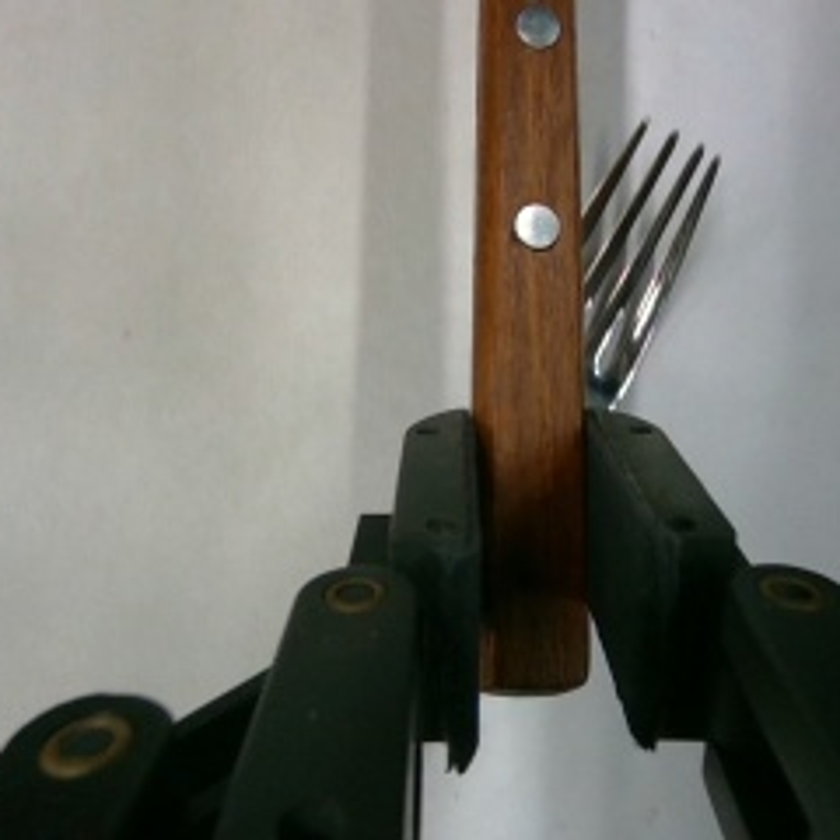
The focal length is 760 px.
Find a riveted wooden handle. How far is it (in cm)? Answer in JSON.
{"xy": [530, 316], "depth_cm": 8.5}
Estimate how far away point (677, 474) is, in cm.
7.8
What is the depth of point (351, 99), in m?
0.149
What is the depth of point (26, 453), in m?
0.151
